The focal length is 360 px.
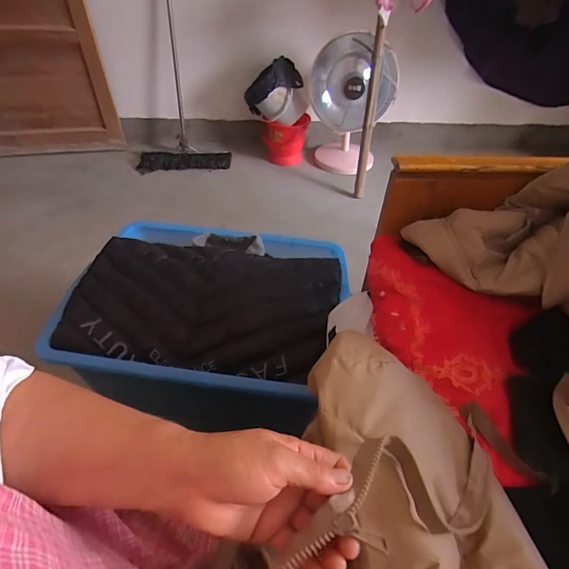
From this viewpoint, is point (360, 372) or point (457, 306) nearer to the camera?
point (360, 372)

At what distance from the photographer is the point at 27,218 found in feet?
5.355

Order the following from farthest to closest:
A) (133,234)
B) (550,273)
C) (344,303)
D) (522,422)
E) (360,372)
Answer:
1. (133,234)
2. (344,303)
3. (550,273)
4. (522,422)
5. (360,372)

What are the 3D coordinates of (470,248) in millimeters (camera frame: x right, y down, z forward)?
(257, -50, 499)

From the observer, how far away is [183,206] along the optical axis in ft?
6.034

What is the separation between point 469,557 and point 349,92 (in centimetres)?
169.2

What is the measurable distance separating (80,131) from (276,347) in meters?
1.935

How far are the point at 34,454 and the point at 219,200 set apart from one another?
5.579ft

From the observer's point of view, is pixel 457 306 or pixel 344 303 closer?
pixel 457 306

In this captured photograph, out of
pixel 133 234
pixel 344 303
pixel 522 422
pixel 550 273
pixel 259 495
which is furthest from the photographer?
pixel 133 234

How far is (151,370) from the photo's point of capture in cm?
64.8

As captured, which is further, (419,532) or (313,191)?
(313,191)

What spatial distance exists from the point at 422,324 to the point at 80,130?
2.178 meters

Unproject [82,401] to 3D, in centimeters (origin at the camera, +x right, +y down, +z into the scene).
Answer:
(-16.3, 9.5, 29.1)

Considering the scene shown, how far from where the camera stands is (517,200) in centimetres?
52.5

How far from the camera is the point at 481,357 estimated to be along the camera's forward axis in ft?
1.538

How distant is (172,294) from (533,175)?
25.73 inches

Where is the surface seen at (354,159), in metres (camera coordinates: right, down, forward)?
(0.381, -0.680, 1.965)

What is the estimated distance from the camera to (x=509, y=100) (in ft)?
6.267

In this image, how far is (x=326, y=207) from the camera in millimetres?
1751

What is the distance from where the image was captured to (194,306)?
740 mm

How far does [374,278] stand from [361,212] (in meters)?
1.178

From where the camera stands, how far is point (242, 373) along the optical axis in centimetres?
67.1
